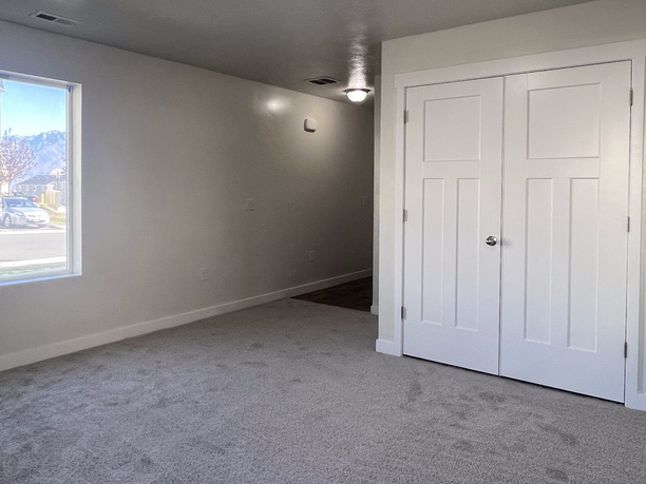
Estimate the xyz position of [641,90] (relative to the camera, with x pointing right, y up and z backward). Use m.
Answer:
(1.92, 0.93, -3.26)

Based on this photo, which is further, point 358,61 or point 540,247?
point 358,61

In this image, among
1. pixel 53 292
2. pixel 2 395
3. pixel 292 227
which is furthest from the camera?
pixel 292 227

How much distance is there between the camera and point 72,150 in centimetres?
422

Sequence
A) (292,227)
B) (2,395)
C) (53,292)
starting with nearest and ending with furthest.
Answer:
(2,395) < (53,292) < (292,227)

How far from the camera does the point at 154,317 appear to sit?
497 cm

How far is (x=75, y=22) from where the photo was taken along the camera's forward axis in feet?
12.0

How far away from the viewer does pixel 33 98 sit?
3.95 metres

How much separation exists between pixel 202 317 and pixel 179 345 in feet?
3.05

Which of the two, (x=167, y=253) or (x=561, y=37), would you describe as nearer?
(x=561, y=37)

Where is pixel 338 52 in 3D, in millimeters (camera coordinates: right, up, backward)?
(130, 1682, -4561)

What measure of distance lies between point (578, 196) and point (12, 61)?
410cm

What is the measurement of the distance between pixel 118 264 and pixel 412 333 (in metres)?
2.57

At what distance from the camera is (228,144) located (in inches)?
219

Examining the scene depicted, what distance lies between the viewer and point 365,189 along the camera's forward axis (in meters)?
7.95

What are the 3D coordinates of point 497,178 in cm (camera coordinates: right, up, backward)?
(123, 46, -382)

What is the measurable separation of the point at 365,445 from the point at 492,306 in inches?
61.6

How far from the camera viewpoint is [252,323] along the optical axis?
17.4 ft

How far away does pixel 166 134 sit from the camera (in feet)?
16.0

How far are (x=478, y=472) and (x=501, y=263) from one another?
162 cm

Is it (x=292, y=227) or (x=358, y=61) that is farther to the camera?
(x=292, y=227)

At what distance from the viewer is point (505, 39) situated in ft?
12.2

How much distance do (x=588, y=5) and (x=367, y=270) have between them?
5.26 m
